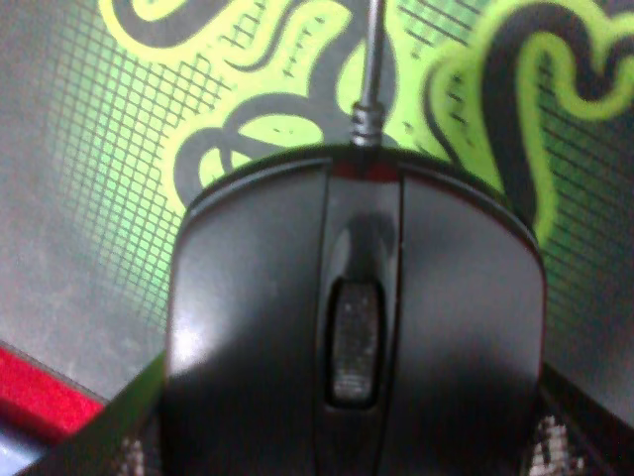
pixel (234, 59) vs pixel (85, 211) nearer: pixel (234, 59)
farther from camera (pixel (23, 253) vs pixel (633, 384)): pixel (23, 253)
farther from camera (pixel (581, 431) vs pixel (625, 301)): pixel (625, 301)
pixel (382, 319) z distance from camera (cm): 8.6
